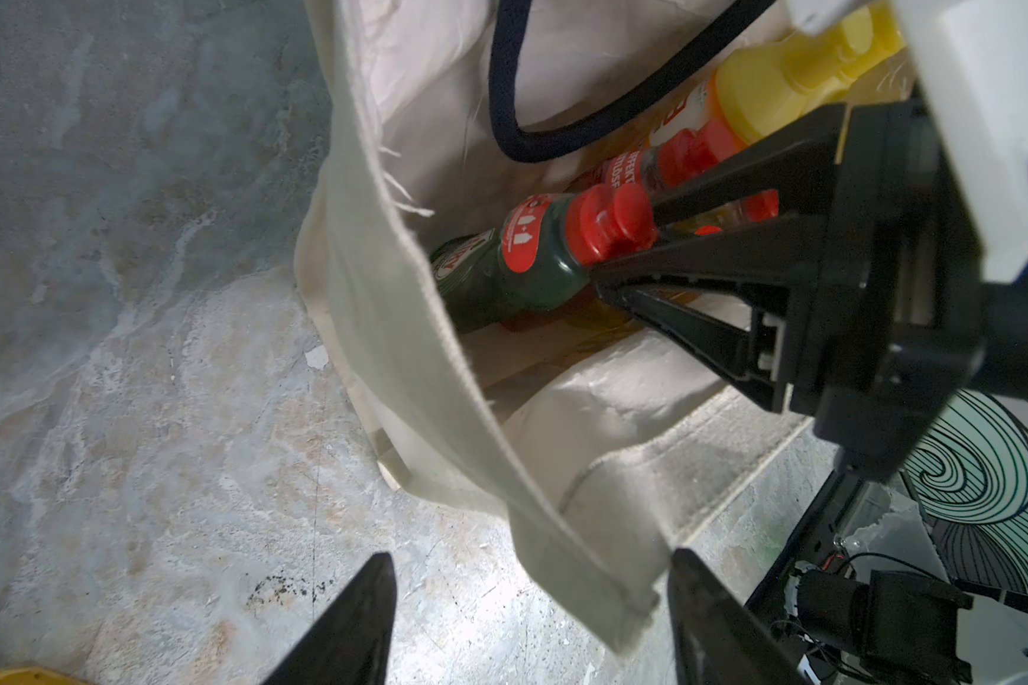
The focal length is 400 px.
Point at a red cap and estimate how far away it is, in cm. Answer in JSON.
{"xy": [611, 228], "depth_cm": 15.6}
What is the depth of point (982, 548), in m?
0.57
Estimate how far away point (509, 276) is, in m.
0.19
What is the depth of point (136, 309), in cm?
24.0
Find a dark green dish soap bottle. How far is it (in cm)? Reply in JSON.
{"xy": [508, 269], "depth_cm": 19.2}
